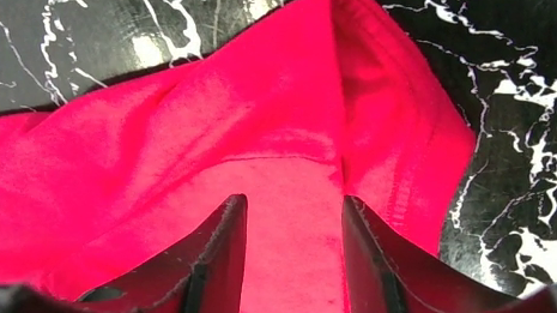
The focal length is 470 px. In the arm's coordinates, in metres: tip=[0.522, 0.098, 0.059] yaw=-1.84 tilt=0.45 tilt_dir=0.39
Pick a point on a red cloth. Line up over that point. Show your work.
Red cloth: pixel (321, 107)
Where the gripper would land: (318, 152)
Offset right in the image ≈ 0.001 m
Offset up in the image ≈ 0.020 m
Image right, in the arm's axes = (cos(yaw), sin(yaw)) = (cos(-1.84), sin(-1.84)) = (-0.266, -0.964)
Image up, in the arm's axes = (-sin(yaw), cos(yaw)) = (0.964, -0.266)
Move = offset right × image right + offset up × image up = 0.001 × (-0.266, -0.964) + 0.020 × (0.964, -0.266) = (0.019, -0.006) m
New position = tip + move = (0.522, 0.098) + (0.019, -0.006) = (0.541, 0.092) m
Distance to move = √(0.019² + (-0.006)²) = 0.01992 m
Lined up before moving (within 0.02 m)? 0.01992 < 0.02, so yes
